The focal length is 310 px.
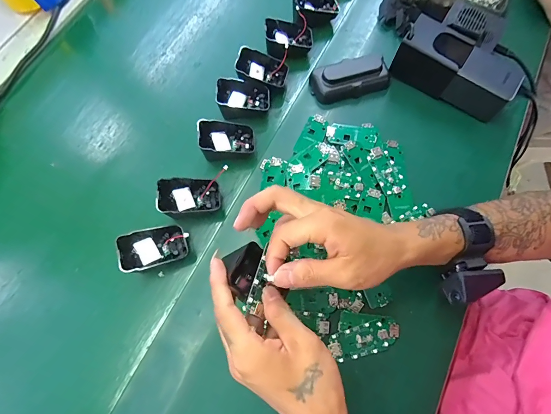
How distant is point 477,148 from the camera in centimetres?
39.4

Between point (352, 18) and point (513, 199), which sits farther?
point (352, 18)

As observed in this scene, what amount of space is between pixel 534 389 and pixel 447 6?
51.9 centimetres

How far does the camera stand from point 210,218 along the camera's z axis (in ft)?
1.34

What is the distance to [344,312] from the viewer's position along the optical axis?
0.33 metres

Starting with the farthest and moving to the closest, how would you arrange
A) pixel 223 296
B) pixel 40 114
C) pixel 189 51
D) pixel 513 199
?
pixel 40 114 → pixel 189 51 → pixel 513 199 → pixel 223 296

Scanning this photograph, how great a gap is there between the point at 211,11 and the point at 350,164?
355 millimetres

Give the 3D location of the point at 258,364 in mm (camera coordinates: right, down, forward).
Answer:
(-12, 111, 214)

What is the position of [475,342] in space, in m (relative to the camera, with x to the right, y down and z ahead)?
(0.264, 0.179, 0.380)

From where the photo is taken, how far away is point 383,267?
250 millimetres

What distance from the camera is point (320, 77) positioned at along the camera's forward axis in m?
0.42

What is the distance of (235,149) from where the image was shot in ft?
1.33

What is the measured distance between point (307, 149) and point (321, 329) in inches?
8.48

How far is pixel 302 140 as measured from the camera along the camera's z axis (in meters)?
0.41

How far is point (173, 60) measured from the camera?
501 mm

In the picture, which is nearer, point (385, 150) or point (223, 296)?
point (223, 296)

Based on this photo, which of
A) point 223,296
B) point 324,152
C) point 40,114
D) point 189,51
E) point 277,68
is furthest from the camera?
point 40,114

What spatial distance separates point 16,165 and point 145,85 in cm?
24.4

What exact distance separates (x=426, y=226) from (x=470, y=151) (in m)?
0.18

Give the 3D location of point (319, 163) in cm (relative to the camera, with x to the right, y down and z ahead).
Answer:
(5.5, -5.3, 38.4)

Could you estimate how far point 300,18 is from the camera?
0.47 meters

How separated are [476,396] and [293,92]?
0.46m

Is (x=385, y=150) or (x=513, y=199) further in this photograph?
(x=385, y=150)
